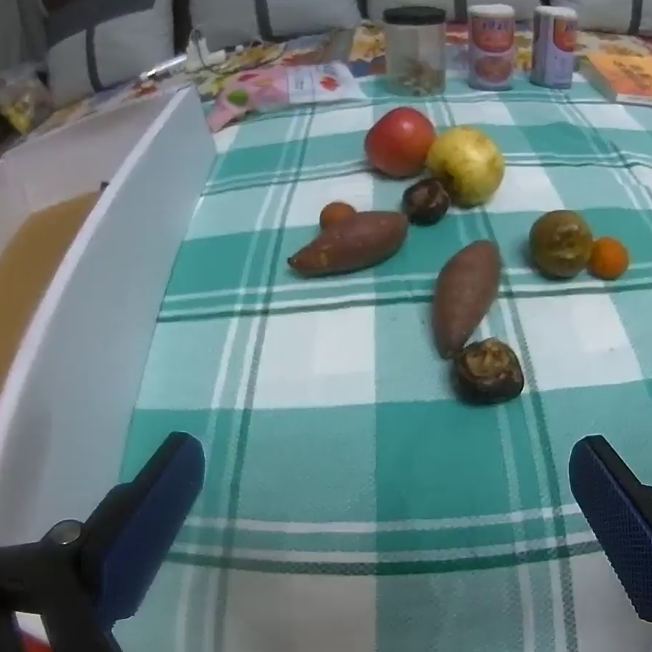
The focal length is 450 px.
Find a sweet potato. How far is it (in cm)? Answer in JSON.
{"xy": [359, 241], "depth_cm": 31.7}
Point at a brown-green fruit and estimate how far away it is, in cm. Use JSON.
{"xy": [560, 234], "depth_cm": 28.8}
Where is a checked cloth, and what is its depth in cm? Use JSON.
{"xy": [387, 545], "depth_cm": 20.1}
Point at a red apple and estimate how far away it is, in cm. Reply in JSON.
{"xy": [399, 140], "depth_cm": 37.8}
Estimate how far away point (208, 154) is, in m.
0.462
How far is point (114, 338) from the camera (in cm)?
25.5
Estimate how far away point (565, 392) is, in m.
0.249
